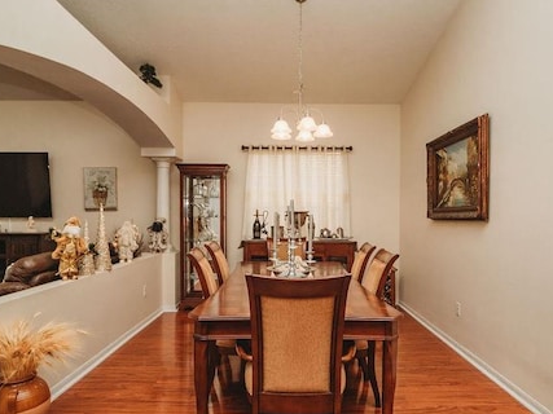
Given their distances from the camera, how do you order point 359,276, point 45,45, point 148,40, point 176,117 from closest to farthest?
point 45,45 → point 359,276 → point 148,40 → point 176,117

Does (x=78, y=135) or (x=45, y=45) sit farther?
(x=78, y=135)

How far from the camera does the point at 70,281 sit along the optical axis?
9.20 feet

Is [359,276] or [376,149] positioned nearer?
[359,276]

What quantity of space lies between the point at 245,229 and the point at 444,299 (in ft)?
8.62

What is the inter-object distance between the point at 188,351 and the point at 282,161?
2789mm

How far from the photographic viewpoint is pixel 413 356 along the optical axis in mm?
3114

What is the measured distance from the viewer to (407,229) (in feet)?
15.8

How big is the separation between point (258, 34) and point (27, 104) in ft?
11.2

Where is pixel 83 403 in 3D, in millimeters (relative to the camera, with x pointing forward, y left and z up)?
(2406, 1223, -1252)

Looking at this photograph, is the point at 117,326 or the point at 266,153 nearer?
the point at 117,326

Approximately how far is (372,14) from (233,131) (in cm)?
235

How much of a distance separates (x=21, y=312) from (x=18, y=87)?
12.8 ft

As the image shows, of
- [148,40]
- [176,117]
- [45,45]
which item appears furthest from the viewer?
[176,117]

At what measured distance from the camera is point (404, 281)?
191 inches

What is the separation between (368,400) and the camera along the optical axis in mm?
2383

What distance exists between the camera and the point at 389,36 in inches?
154

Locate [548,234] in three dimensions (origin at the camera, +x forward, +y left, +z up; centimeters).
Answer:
(217, -161, -17)

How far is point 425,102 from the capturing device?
425 cm

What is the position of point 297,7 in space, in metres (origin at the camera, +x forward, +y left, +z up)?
(3.51, -0.20, 1.80)

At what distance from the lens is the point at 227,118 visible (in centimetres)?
527

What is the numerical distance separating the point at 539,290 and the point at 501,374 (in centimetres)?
74

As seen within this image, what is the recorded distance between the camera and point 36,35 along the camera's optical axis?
2.26 metres
